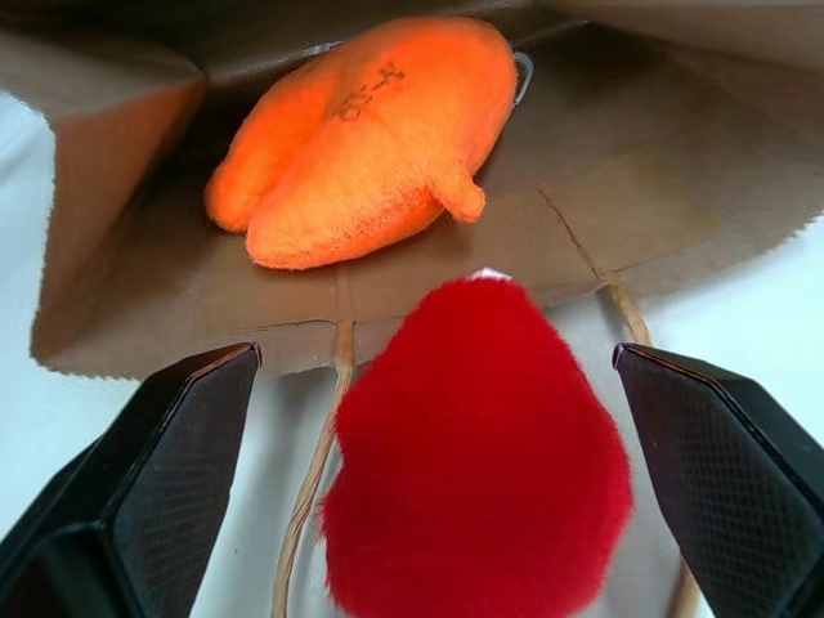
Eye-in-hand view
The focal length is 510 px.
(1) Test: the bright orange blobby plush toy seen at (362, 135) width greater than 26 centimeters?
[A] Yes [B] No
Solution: [B]
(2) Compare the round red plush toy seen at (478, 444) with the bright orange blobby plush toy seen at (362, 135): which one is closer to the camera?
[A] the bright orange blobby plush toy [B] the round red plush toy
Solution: [B]
